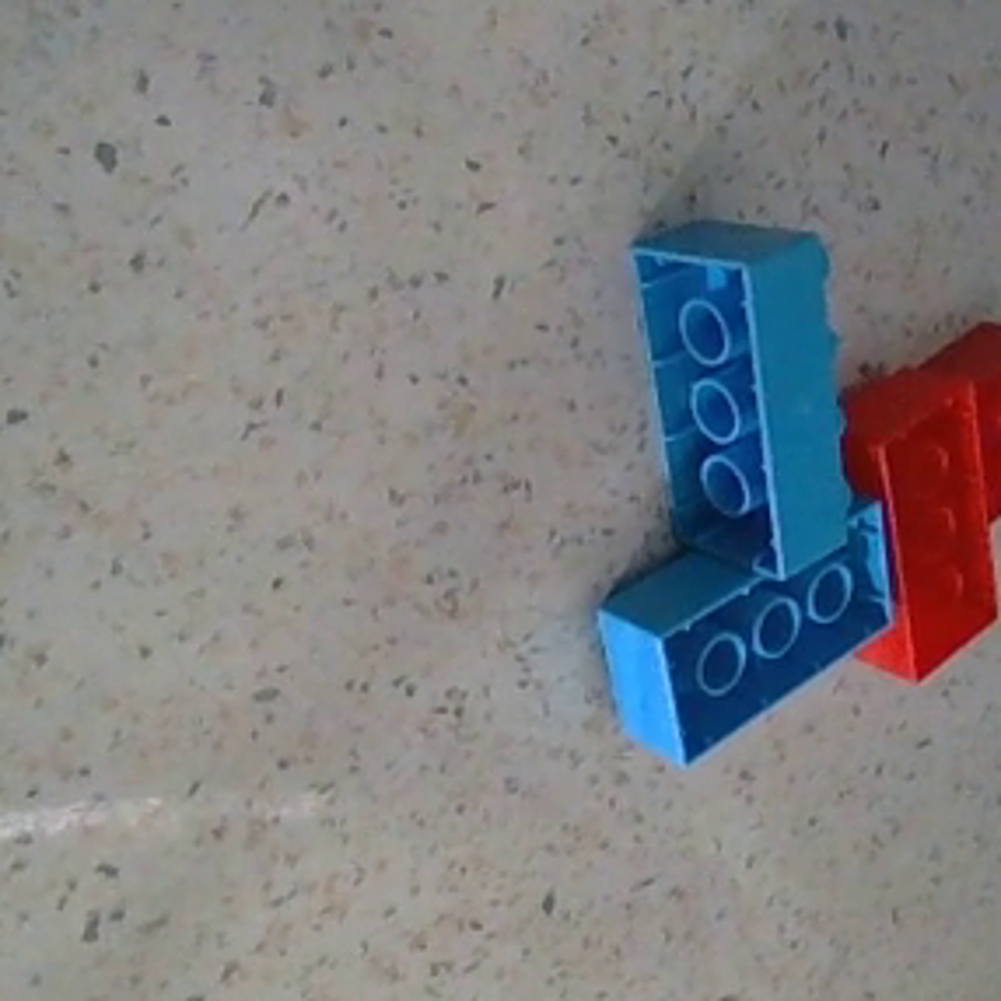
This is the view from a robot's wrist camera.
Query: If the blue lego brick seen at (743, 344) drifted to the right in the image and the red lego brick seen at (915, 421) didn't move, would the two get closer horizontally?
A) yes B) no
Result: A
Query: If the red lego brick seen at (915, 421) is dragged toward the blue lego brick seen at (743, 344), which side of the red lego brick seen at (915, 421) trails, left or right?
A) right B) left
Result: A
